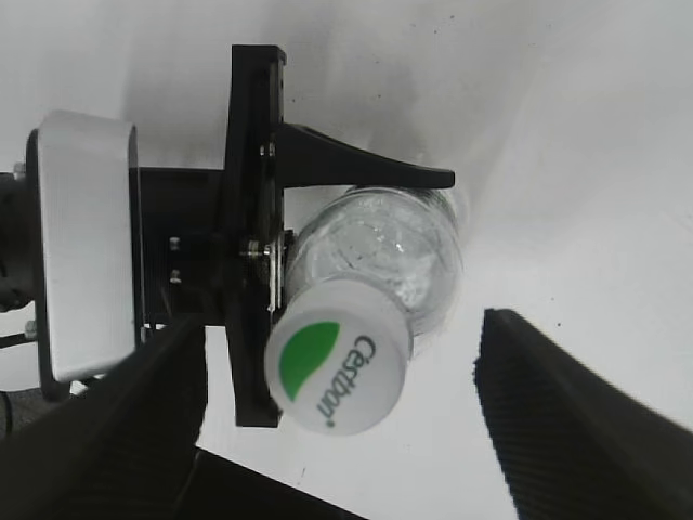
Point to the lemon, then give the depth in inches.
Not in this picture.
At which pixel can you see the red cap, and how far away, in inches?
Red cap not found.
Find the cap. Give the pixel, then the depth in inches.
(338, 368), 4.4 inches
